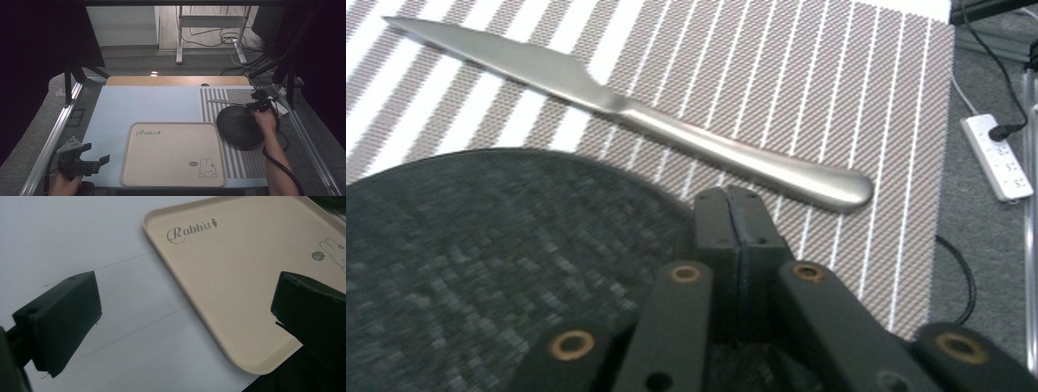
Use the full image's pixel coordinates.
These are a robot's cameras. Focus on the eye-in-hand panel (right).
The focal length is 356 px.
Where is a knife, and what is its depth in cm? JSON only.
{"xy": [624, 118], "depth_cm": 15.3}
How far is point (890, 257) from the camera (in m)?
0.140
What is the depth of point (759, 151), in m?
0.151
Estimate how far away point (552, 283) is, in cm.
12.1
